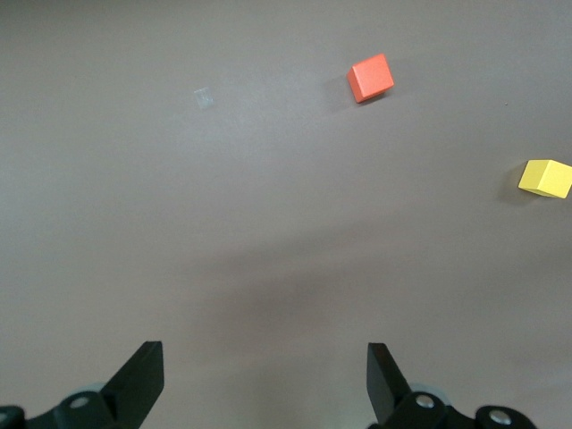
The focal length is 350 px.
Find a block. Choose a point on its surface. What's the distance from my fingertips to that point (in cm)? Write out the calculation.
Where the fingertips would meet: pixel (267, 349), depth ≈ 16.4 cm
Block: pixel (370, 78), depth ≈ 51.0 cm
Forward = object depth - fingertip depth = 51.0 - 16.4 = 34.6 cm
Right of the fingertips ≈ 13.1 cm
Down from the fingertips ≈ -27.0 cm
Straight-line distance = √(forward² + right² + down²) = √(34.6² + 13.1² + (-27.0)²) = 45.8 cm
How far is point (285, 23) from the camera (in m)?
0.538
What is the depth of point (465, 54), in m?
0.550
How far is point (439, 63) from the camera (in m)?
0.552
